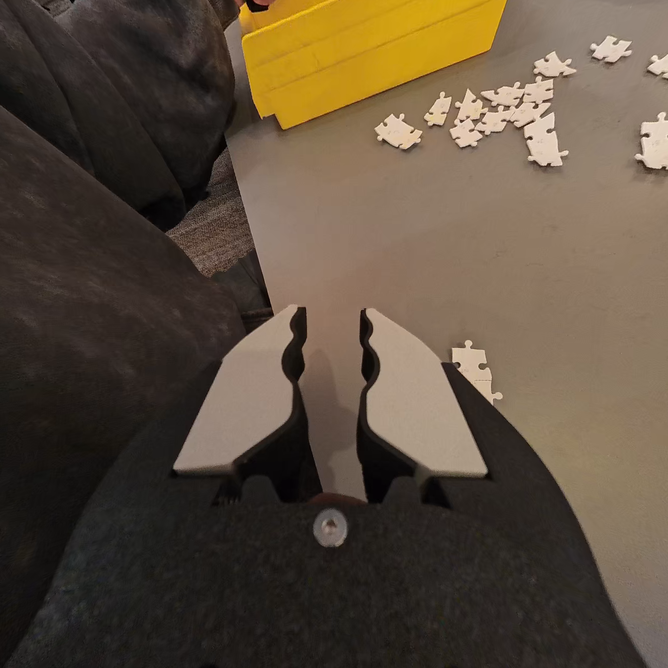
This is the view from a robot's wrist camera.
How far does the yellow bin near (361,65) sit from the grey table near (434,253)? 23.6 centimetres
What's farther from the viewpoint: the grey table near (434,253) or the yellow bin near (361,65)? the yellow bin
Depth check: is the surface at (666,65) in front of the surface at (9,493) from the camera's point of view? Yes or no? no
Estimate the distance between the camera and the surface at (352,391). 25.2 centimetres
Which is at a greater distance from the camera, the surface at (383,210) or the surface at (653,654)? the surface at (383,210)
